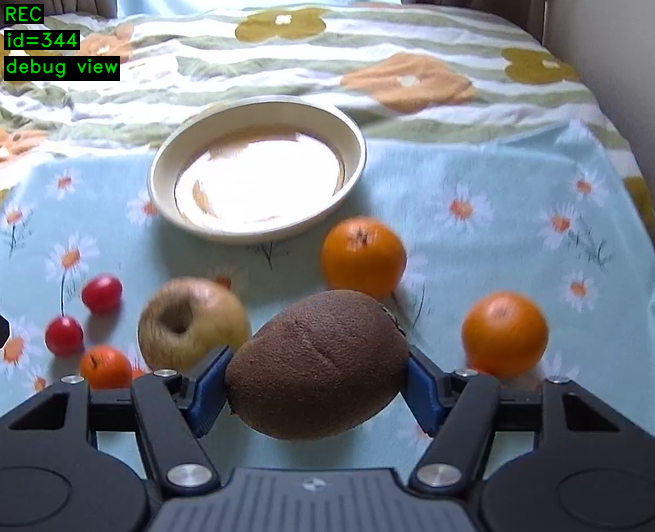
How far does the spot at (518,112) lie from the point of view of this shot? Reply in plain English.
Looks like 29.4 inches.
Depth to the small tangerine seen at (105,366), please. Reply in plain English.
Maybe 9.9 inches.
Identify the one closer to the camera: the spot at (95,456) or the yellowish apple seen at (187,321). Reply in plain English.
The closer one is the spot at (95,456).
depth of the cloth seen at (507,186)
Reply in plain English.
Estimated at 15.1 inches.
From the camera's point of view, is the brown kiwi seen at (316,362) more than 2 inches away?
Yep
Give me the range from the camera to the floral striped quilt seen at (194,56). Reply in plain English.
Somewhere near 38.3 inches.
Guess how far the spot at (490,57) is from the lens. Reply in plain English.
Roughly 37.1 inches.
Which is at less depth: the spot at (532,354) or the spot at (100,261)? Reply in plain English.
The spot at (532,354), it seems.
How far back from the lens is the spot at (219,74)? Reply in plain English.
Its depth is about 36.4 inches.
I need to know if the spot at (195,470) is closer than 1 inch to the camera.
Nope
